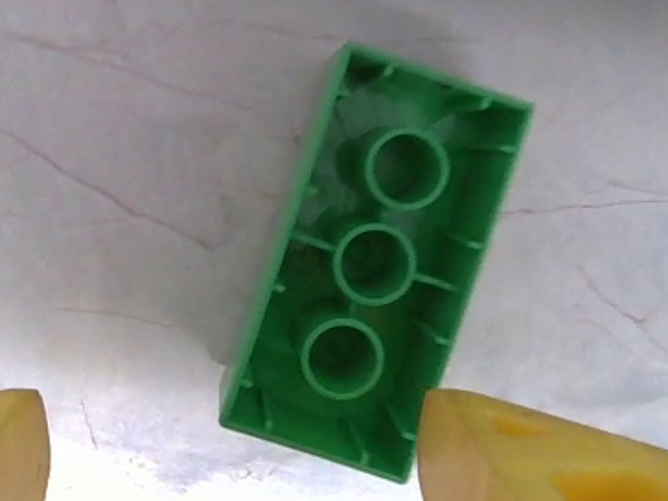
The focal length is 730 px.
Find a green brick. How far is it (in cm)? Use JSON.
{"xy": [413, 150], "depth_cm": 12.4}
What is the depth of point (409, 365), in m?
0.13
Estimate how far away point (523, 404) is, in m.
0.14
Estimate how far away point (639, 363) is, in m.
0.14
